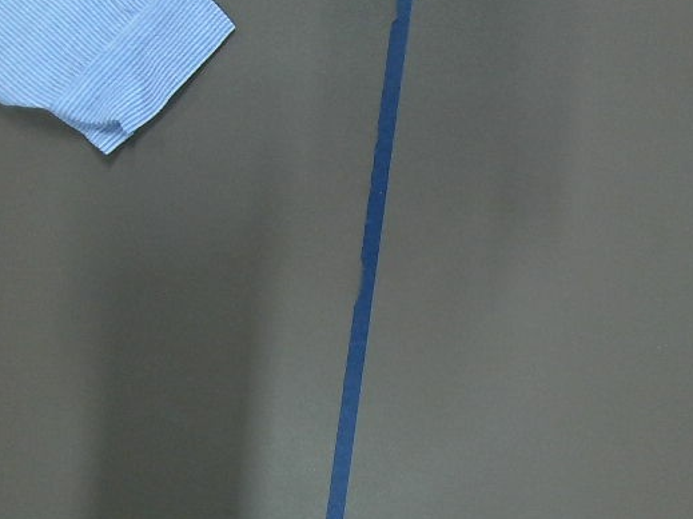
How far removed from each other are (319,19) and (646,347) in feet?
0.854

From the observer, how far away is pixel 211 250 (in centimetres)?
34.8

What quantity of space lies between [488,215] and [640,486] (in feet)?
0.584

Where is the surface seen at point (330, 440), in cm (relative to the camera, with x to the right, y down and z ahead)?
(-0.9, 10.3, 34.7)

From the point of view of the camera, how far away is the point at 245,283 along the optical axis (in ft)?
1.140

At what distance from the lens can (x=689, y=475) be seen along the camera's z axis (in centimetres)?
34.5

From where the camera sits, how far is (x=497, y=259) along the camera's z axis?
0.346 meters

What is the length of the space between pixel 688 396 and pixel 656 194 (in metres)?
0.117

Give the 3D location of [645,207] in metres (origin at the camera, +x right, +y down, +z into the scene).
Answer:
(0.168, -0.029, 0.345)

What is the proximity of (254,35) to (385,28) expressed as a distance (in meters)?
0.073

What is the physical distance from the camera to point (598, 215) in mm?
345

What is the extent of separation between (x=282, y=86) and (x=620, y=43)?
19.0cm

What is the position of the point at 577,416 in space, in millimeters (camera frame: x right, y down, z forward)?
(131, 90, 346)

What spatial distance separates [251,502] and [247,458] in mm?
25

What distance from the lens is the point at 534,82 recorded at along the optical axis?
346 mm

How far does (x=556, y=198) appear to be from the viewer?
1.134 feet

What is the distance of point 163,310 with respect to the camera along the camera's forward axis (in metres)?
0.348

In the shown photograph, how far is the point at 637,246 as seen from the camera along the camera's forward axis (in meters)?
0.345
